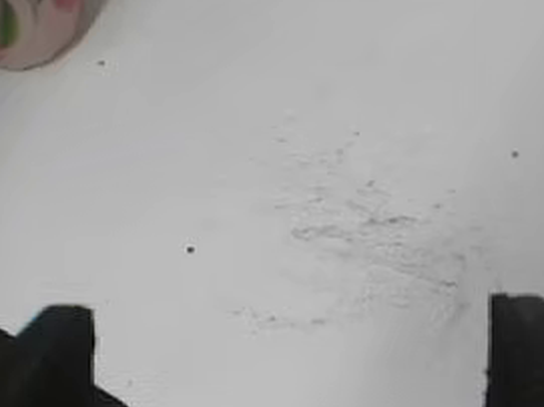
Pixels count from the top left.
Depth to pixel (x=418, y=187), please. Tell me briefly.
I'd say 40.8 centimeters.
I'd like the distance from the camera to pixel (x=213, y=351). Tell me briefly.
40.1 centimeters or so.
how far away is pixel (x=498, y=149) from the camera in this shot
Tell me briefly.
Depth: 40.8 centimeters.
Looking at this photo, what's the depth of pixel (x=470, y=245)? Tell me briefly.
Around 39.9 centimeters.
